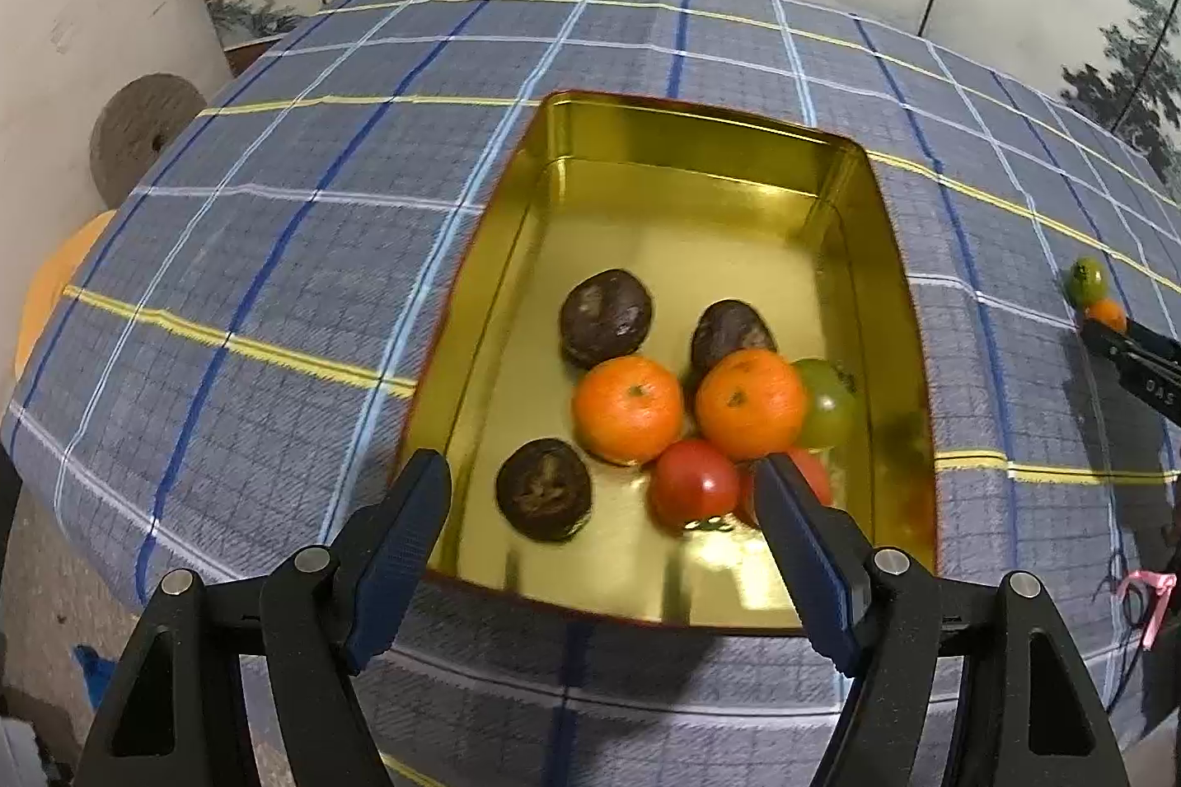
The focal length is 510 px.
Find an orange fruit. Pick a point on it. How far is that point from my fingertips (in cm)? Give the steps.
Where the fingertips would meet: at (598, 454), depth: about 13.1 cm
Orange fruit: at (627, 405), depth: about 17.1 cm
Ahead = object depth - fingertip depth = 17.1 - 13.1 = 4.0 cm
Right of the fingertips: about 1.0 cm
Down from the fingertips: about -0.6 cm
Distance = sqrt(ahead^2 + right^2 + down^2) = sqrt(4.0^2 + 1.0^2 + (-0.6)^2) = 4.2 cm
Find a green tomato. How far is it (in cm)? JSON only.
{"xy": [833, 405], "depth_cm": 17.2}
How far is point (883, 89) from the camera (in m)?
0.372
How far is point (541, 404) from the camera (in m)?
0.203
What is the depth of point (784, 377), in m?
0.159
